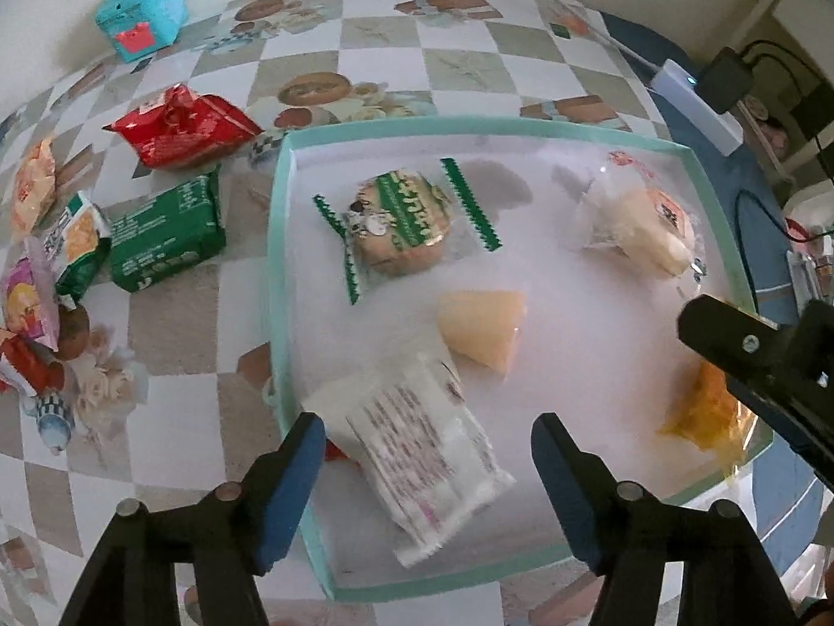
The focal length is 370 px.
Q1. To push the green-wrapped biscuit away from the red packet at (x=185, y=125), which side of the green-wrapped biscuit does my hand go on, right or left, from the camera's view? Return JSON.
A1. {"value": "left"}

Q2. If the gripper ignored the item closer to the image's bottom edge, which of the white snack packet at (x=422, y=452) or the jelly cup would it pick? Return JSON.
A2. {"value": "the jelly cup"}

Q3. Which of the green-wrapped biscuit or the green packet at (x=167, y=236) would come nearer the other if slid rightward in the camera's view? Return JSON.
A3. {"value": "the green packet"}

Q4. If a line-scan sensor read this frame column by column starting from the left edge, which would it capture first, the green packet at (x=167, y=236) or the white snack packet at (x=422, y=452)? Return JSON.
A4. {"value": "the green packet"}

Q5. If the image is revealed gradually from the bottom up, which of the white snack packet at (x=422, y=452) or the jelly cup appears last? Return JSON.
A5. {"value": "the jelly cup"}

